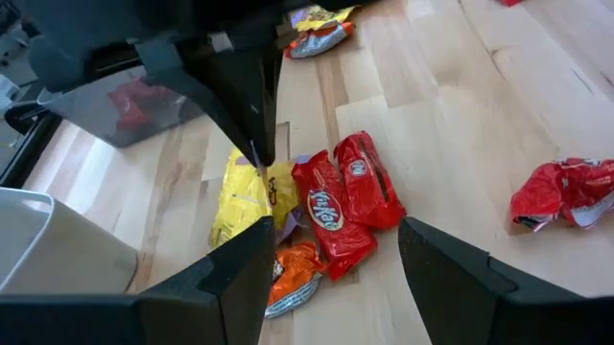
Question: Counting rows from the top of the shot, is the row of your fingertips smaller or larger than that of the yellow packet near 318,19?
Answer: larger

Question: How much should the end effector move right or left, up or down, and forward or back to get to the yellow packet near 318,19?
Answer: 0.1 cm to the left, then 10.0 cm up, then 27.8 cm forward

